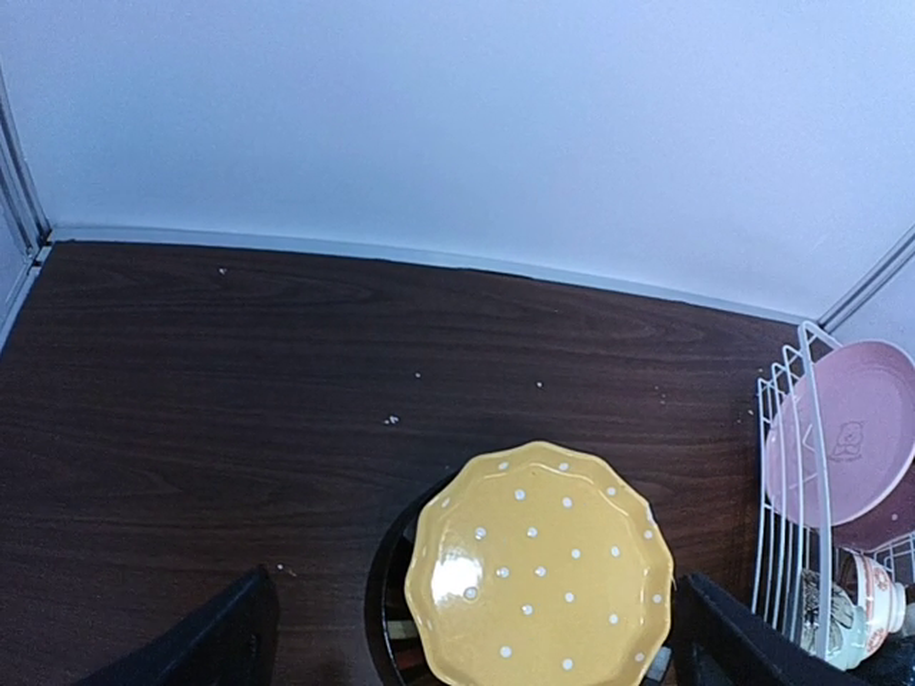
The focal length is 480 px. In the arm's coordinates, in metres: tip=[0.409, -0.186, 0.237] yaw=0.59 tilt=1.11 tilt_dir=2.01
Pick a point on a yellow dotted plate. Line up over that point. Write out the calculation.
Yellow dotted plate: at (541, 572)
Where the gripper would land: (369, 647)
Offset right in the picture ≈ 0.108 m
Offset up in the picture ≈ 0.054 m
Picture right, in the arm's axes = (cos(yaw), sin(yaw)) = (cos(0.59), sin(0.59)) = (0.831, 0.556)
Picture up, in the arm's axes = (-sin(yaw), cos(yaw)) = (-0.556, 0.831)
Move = offset right × picture right + offset up × picture up = 0.108 × (0.831, 0.556) + 0.054 × (-0.556, 0.831) = (0.060, 0.105) m
Target = tip + move = (0.409, -0.186) + (0.060, 0.105) = (0.469, -0.081) m
Distance to move = √(0.060² + 0.105²) = 0.121 m
Lined up to begin with (within 0.02 m)? 0.121 ≥ 0.02, so no
